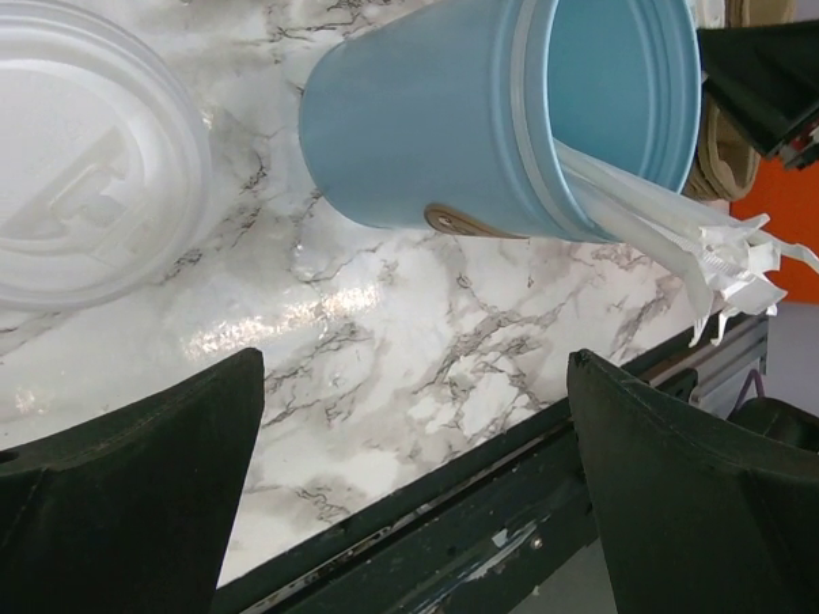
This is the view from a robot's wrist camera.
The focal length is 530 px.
fingertips to the light-blue cup seen at [432, 114] along approach axis:
10 cm
forward distance from the gripper tips along the tool axis to the white lid seen at [103, 137]:
7 cm
camera-to-tan oval badge seen at [444, 219] distance:
23 cm
the tan oval badge seen at [444, 219] lateral displacement relative to the gripper:
right: 1 cm
the white lid seen at [103, 137] lateral side relative to the gripper:
left
